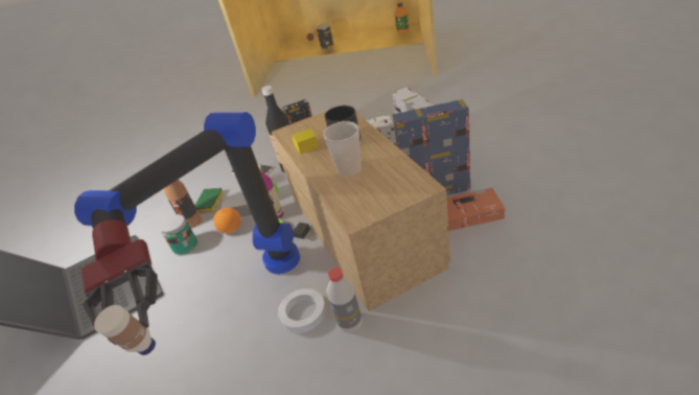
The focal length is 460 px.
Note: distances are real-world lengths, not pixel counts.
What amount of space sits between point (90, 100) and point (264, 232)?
172.3cm

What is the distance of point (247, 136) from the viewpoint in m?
1.014

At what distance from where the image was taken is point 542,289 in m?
1.055

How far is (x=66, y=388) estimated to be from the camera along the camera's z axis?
1.105 meters

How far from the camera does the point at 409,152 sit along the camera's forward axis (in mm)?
1259

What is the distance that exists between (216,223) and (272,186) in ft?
0.632

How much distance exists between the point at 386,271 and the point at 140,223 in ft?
2.946

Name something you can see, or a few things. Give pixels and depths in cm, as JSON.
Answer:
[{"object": "block", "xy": [305, 141], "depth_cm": 119.7}, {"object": "bottle", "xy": [183, 203], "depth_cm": 141.5}, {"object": "jar", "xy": [179, 234], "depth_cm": 133.8}]

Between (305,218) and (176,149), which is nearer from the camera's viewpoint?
(176,149)

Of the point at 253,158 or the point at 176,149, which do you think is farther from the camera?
the point at 253,158

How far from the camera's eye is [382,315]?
108.9 cm

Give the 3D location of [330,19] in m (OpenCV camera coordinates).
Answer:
(-0.098, -0.962, 2.523)

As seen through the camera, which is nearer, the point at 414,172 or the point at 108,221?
the point at 108,221

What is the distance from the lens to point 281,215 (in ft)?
4.697

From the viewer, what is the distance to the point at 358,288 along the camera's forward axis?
3.584 ft

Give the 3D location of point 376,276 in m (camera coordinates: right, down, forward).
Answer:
(0.062, 0.178, 1.049)

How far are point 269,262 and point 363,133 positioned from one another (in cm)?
42.3

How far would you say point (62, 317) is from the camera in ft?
3.999
